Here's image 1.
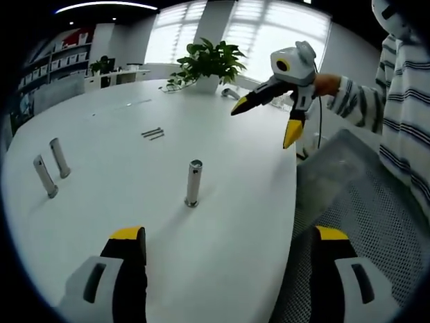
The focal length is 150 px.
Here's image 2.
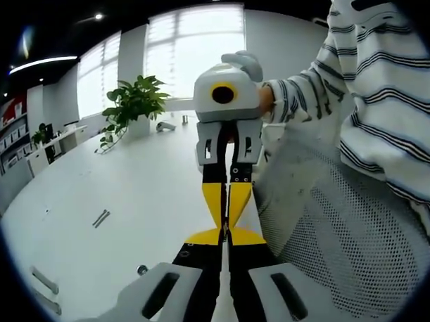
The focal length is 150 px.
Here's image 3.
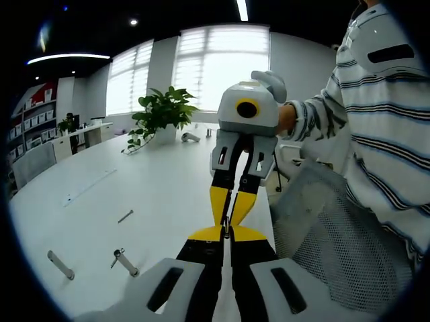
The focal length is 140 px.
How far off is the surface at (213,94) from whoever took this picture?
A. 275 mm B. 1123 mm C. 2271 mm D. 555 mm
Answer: C. 2271 mm
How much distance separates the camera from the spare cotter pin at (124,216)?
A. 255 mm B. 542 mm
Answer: A. 255 mm
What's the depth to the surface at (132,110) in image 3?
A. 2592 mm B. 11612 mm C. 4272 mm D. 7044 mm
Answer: A. 2592 mm
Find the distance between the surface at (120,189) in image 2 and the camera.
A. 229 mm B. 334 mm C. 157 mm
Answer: B. 334 mm
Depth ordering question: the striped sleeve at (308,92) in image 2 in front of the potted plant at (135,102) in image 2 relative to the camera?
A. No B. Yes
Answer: B. Yes
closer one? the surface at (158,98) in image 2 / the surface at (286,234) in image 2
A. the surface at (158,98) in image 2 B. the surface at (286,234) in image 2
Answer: B. the surface at (286,234) in image 2
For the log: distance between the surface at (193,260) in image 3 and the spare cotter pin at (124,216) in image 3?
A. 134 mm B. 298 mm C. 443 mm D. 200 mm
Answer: B. 298 mm
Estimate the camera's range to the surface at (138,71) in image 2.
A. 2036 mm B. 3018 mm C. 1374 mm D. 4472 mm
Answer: A. 2036 mm
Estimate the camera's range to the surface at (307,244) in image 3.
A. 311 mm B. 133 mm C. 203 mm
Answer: C. 203 mm
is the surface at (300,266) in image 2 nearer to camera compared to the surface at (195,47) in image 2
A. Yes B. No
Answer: A. Yes
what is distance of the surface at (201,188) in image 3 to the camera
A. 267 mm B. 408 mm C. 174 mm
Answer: B. 408 mm
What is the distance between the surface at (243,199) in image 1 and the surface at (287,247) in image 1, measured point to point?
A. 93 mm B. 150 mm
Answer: A. 93 mm
